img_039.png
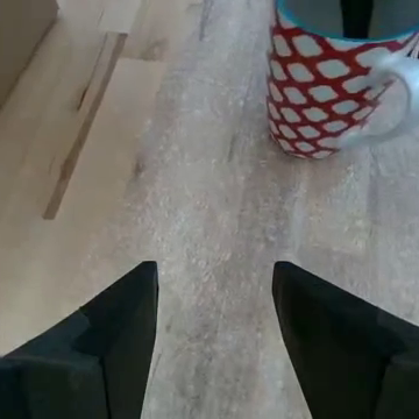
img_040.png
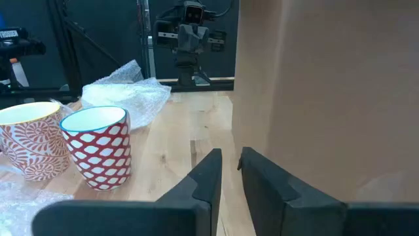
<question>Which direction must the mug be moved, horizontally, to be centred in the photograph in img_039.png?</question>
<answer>left</answer>
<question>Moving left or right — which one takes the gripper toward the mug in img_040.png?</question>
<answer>left</answer>
